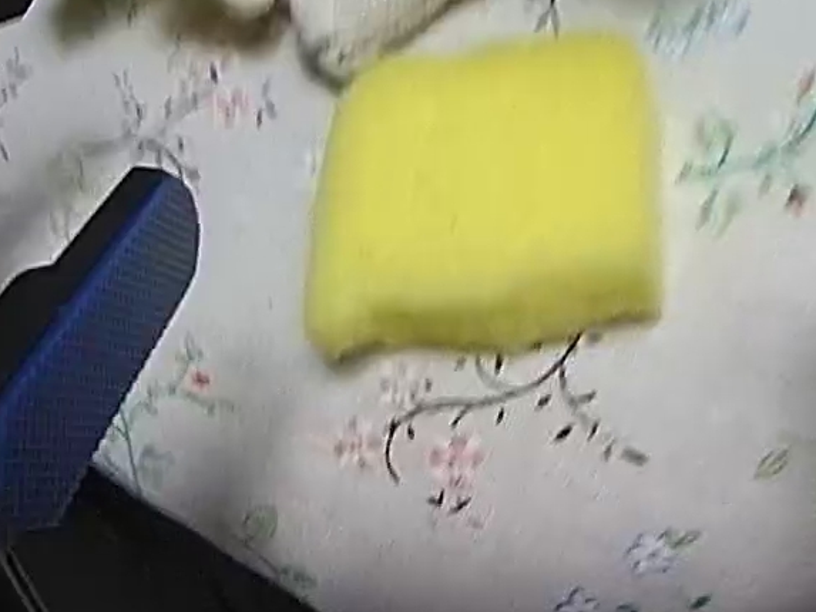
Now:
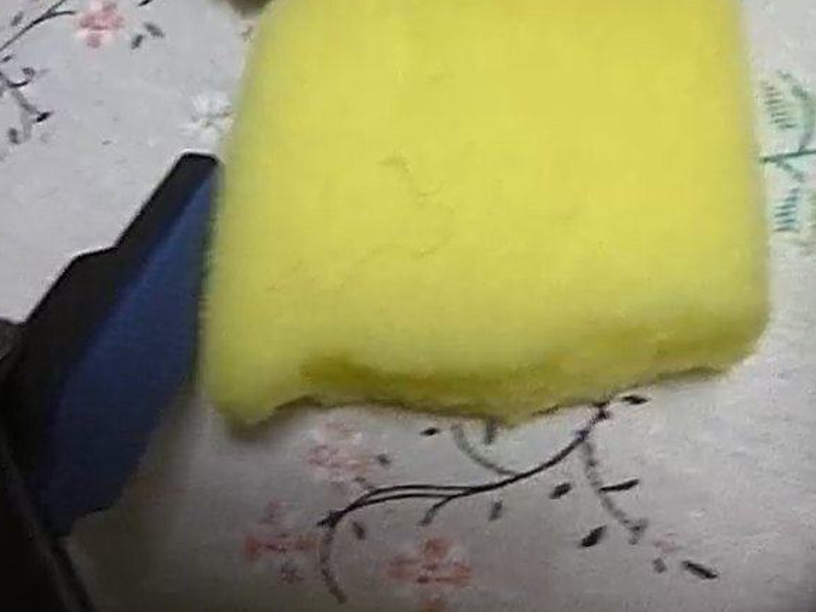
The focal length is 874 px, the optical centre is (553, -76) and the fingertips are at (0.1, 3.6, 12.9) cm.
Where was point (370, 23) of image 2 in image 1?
[407, 97]
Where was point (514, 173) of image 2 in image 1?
[495, 191]
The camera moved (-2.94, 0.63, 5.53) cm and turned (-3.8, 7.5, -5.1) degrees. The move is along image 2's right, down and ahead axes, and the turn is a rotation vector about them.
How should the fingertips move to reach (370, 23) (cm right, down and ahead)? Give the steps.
In image 1: (407, 97)
Lens distortion: small
Corrected for the turn = (407, 97) rotated by (3.8, -7.5, 5.1) degrees = (276, 23)
Shift in x = 276 − 370 = -94 px
Pixels from centre = 276 − 553 = -277 px
Depth = (focal length × move right − pixels from centre × move ahead) ÷ shift = (874 × (-2.94) − (-277) × 5.53) ÷ (-94) = (-2569.56 − (-1531.81)) ÷ (-94) = -1037.75 ÷ (-94) = 11.0 cm
Right of the camera = (x − centre x) × depth ÷ focal length = (370 − 553) × 11.0 ÷ 874 = -2.3 cm
Down from the camera = (y − centre y) × depth ÷ focal length = (23 − (-76)) × 11.0 ÷ 874 = 1.2 cm
From the fingertips = (right, down, depth) − fingertips = (-2.3, 1.2, 11.0) − (0.1, 3.6, 12.9) = (-2.4, -2.4, -1.9) cm
Between the fingers? no
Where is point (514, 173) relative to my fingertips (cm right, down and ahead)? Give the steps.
In image 1: (495, 191)
Lens distortion: small
Corrected for the turn = (495, 191) rotated by (3.8, -7.5, 5.1) degrees = (359, 122)
Shift in x = 359 − 514 = -155 px
Pixels from centre = 359 − 553 = -194 px
Depth = (focal length × move right − pixels from centre × move ahead) ÷ shift = (874 × (-2.94) − (-194) × 5.53) ÷ (-155) = (-2569.56 − (-1072.82)) ÷ (-155) = -1496.74 ÷ (-155) = 9.7 cm
Right of the camera = (x − centre x) × depth ÷ focal length = (514 − 553) × 9.7 ÷ 874 = -0.4 cm
Down from the camera = (y − centre y) × depth ÷ focal length = (173 − (-76)) × 9.7 ÷ 874 = 2.8 cm
From the fingertips = (right, down, depth) − fingertips = (-0.4, 2.8, 9.7) − (0.1, 3.6, 12.9) = (-0.5, -0.8, -3.2) cm
Between the fingers? maybe
